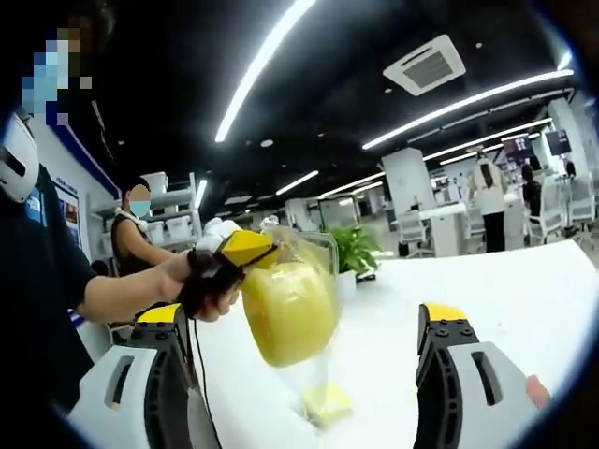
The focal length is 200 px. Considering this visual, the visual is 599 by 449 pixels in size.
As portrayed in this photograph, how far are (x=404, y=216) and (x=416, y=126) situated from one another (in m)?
2.254

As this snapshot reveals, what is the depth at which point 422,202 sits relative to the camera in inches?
175.49

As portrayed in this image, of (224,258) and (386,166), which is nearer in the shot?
(224,258)

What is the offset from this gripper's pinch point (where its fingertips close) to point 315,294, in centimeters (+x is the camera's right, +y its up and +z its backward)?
(-0.2, 1.2, 1.5)

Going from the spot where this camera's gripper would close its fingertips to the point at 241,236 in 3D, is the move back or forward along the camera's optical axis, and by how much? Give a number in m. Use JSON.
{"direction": "forward", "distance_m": 0.034}

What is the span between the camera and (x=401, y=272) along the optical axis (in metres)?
0.896

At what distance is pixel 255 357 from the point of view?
481 millimetres

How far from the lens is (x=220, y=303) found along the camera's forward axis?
188 mm

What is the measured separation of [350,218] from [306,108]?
3346 millimetres

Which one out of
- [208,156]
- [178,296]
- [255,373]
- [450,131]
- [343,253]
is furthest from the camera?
[450,131]

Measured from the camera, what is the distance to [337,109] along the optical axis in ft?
8.662

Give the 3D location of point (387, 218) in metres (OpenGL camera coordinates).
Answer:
(2.332, 0.082, -5.031)

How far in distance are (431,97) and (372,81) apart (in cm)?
128.0

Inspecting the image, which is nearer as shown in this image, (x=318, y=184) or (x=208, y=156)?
(x=208, y=156)

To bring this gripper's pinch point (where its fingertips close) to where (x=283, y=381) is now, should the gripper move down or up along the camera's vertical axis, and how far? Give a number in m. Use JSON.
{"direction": "down", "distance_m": 0.333}

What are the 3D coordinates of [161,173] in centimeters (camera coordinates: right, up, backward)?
(-181.5, 62.4, -205.7)

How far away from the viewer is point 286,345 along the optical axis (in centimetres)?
10.5

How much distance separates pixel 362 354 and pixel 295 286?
0.448 metres

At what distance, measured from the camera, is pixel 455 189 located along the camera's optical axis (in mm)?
3911

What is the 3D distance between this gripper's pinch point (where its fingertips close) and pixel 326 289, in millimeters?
18

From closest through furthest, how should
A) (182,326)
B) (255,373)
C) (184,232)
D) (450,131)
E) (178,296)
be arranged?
(182,326) → (178,296) → (255,373) → (184,232) → (450,131)

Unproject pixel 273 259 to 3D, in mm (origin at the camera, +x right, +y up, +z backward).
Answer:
(-21, -29, -147)

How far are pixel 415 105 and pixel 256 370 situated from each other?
149.40 inches

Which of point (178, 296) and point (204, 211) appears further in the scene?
point (204, 211)

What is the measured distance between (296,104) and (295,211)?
3.417 metres

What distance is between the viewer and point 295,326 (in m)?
0.105

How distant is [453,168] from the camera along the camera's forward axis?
442.4cm
